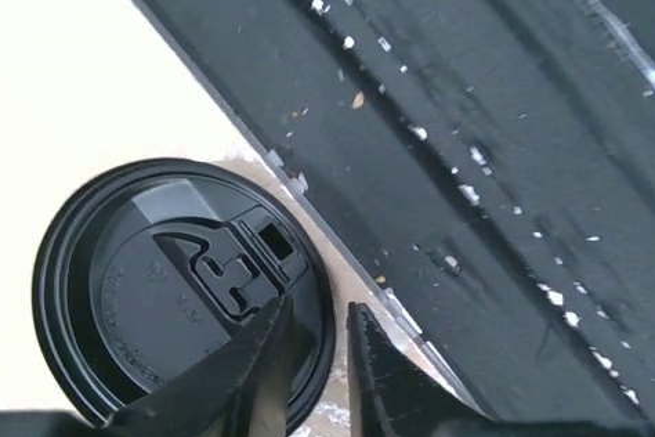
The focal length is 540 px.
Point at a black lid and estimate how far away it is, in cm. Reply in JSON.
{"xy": [162, 256], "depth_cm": 16.5}
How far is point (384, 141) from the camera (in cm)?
16.6
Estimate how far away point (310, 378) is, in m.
0.170
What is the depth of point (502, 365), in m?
0.172
